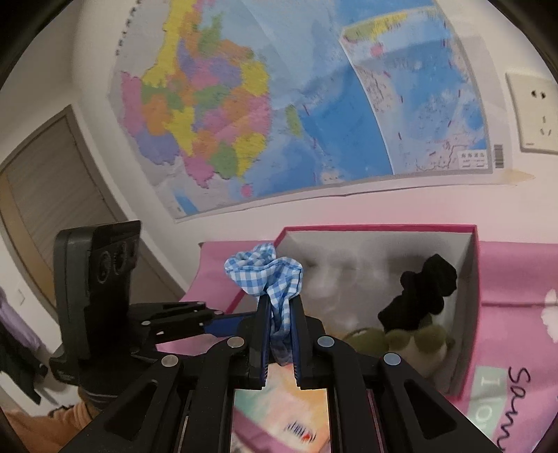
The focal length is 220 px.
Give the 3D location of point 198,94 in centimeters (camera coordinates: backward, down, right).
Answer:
(-29.6, -27.2, -14.6)

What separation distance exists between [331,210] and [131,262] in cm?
28.4

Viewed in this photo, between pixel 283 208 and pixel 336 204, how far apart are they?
107 millimetres

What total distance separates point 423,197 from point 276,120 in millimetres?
223

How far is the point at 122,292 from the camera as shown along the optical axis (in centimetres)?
12.1

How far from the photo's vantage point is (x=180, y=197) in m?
0.601

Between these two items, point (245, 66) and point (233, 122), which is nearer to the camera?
point (245, 66)

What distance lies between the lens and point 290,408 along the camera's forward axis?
0.166 m

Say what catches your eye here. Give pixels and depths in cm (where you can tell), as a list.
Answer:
- coloured wall map (279, 105): 24.6 cm
- pink printed cloth (516, 279)
- blue-and-white gingham fabric scrunchie (276, 279): 11.8 cm

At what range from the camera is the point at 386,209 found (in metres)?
0.269

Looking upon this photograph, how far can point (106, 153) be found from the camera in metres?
0.854

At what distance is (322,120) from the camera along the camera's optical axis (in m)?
0.233

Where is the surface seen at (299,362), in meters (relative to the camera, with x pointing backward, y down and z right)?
(-0.073, 0.044, 0.007)

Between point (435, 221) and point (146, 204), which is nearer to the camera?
point (435, 221)

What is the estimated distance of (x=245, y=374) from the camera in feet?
0.217

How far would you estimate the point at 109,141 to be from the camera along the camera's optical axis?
28.43 inches

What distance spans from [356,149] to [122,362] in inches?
11.96

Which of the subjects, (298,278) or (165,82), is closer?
(298,278)
